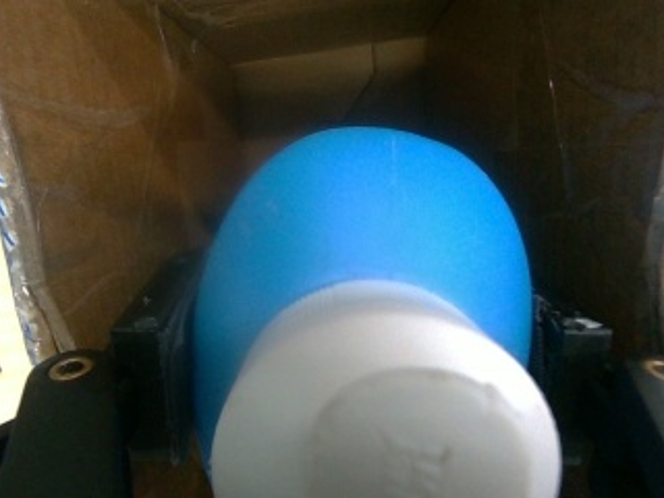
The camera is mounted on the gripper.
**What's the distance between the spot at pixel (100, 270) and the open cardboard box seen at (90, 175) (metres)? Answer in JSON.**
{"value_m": 0.020}

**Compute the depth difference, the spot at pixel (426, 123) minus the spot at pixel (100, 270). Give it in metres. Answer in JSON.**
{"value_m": 0.135}

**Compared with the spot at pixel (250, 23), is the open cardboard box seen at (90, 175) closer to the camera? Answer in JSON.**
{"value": true}

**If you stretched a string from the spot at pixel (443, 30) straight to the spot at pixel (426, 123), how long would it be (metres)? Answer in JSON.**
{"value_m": 0.044}

